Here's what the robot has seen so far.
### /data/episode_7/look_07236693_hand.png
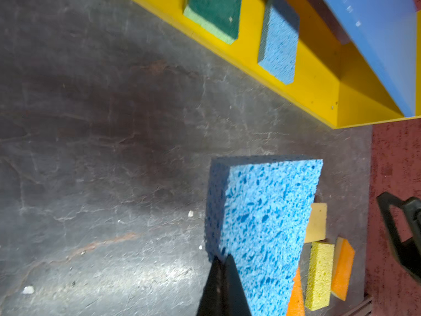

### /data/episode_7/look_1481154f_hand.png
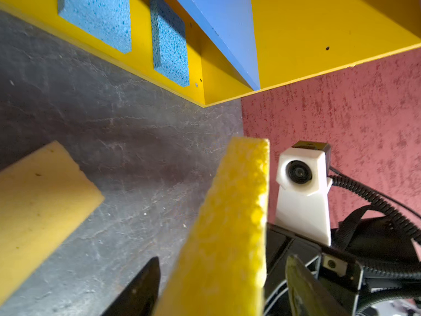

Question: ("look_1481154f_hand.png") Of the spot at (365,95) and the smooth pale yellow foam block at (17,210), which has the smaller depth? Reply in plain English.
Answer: The nearer one is the smooth pale yellow foam block at (17,210).

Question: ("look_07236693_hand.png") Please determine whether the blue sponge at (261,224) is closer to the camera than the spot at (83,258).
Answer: Yes.

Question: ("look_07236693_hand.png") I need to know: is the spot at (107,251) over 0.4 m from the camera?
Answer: No.

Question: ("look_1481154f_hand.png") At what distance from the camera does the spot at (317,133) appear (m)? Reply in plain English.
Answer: Somewhere near 0.631 m.

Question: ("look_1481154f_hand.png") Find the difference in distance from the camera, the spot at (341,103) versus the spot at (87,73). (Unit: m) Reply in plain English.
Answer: That's about 0.367 m.

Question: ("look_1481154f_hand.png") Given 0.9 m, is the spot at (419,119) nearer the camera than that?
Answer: Yes.

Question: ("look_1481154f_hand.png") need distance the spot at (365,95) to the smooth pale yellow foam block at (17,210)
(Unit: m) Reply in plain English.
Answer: Estimated: 0.800 m.

